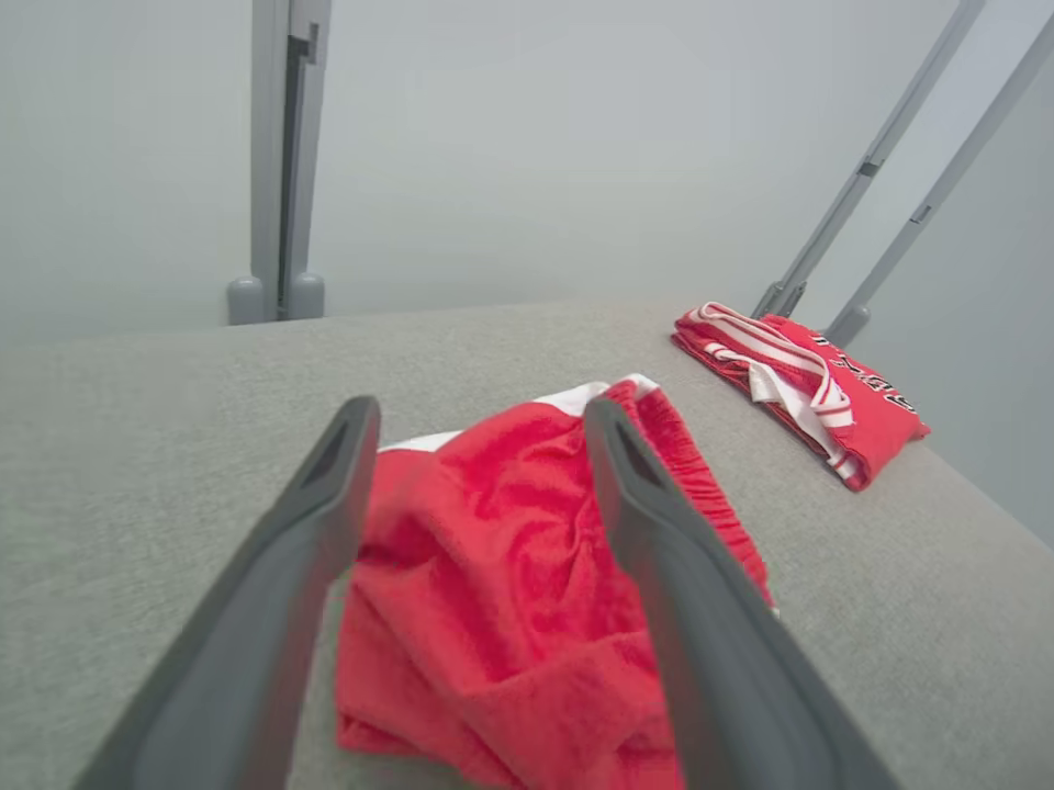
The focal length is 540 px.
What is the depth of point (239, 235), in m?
0.570
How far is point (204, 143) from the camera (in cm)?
49.9
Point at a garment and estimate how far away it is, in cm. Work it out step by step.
Location: (828, 396)
Opposite edges: (709, 303), (894, 455)
Apparent size = √((894 − 709)² + (455 − 303)²) = 239 px
True size ≈ 17.9 cm
Distance = focal length × true size / apparent size = 540 × 17.9 / 239 = 40.4 cm
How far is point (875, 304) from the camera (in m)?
1.061
